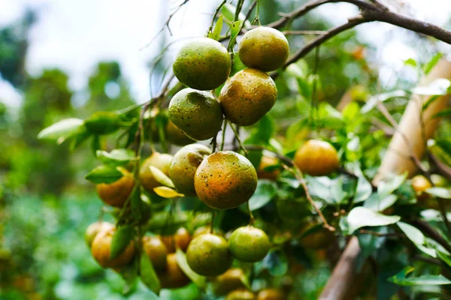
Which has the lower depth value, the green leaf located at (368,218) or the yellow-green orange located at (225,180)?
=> The yellow-green orange is in front.
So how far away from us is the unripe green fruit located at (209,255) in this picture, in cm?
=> About 62.6 cm.
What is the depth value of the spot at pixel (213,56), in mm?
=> Roughly 518 mm from the viewpoint.
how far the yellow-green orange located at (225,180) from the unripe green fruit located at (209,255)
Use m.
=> That's roughly 0.131 m.
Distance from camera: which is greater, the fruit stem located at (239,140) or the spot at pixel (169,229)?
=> The spot at pixel (169,229) sits farther back.
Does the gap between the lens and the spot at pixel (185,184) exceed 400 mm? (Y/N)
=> Y
